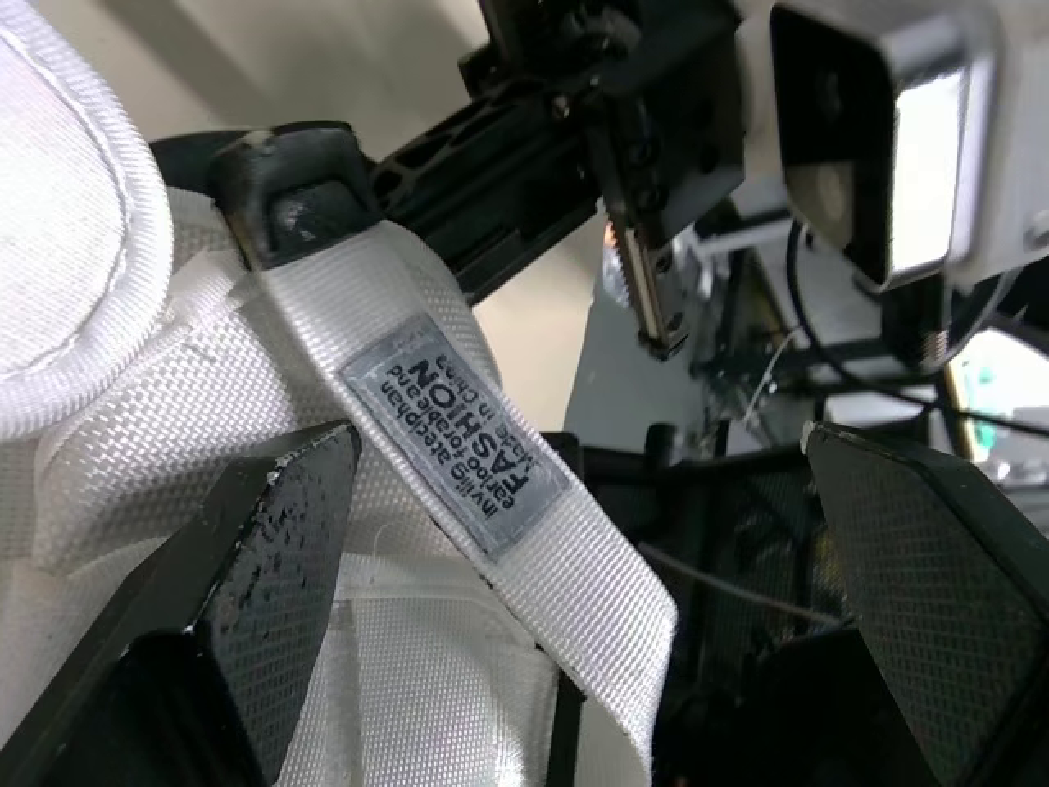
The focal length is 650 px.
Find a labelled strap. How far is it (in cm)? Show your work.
Pixel: (477, 477)
Edge pixels: (331, 246), (653, 717)
Span in pixels = √((653 - 331)² + (717 - 246)²) = 571 px
Actual span ≈ 9.0 cm
Distance from the camera = focal length × actual span / span in pixels = 650 × 9.0 / 571 = 10.2 cm
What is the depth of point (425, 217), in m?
0.125
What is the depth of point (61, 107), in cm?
6.8
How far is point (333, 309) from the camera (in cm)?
9.8
